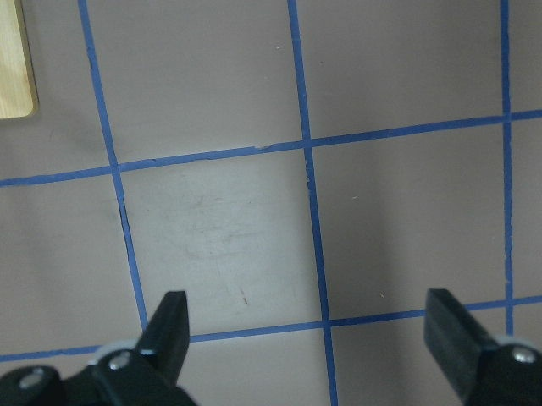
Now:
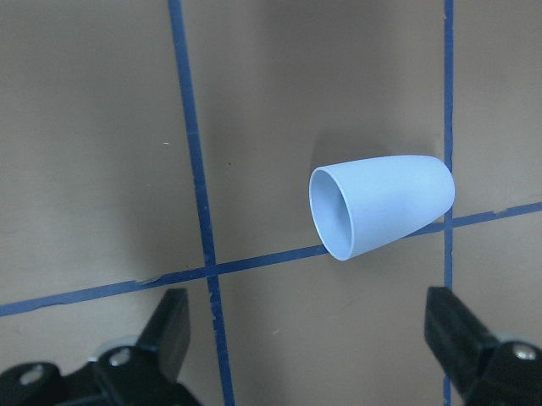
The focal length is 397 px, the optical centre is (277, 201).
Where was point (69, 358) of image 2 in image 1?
[210, 200]
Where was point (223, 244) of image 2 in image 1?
[316, 123]
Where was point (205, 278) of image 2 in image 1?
[302, 149]
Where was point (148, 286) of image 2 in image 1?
[263, 151]
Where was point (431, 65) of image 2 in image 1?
out of view
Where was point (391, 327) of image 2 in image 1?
[454, 204]
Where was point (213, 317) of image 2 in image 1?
[308, 180]
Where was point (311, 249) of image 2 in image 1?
[384, 131]
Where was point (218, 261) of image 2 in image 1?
[312, 137]
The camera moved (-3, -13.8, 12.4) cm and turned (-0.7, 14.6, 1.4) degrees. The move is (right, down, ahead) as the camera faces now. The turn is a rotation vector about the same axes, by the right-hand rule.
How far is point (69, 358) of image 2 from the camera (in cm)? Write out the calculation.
Match in image 1: (210, 200)
Lens distortion: small
Without the rotation = (210, 200) rotated by (0.7, -14.6, -1.4) degrees = (99, 198)
Shift in y = 198 - 358 = -160 px
Pixels from centre = 198 - 201 = -3 px
Depth = (focal length · move down - pixels from centre · move ahead) / shift = (397 · (-13.8) - (-3) · 12.4) / (-160) = (-5478.6 - (-37.2)) / (-160) = -5441.4 / (-160) = 34.0 cm
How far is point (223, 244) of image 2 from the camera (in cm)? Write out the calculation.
Match in image 1: (316, 123)
Lens distortion: small
Without the rotation = (316, 123) rotated by (0.7, -14.6, -1.4) degrees = (212, 118)
Shift in y = 118 - 244 = -126 px
Pixels from centre = 118 - 201 = -83 px
Depth = (focal length · move down - pixels from centre · move ahead) / shift = (397 · (-13.8) - (-83) · 12.4) / (-126) = (-5478.6 - (-1029.2)) / (-126) = -4449.4 / (-126) = 35.3 cm
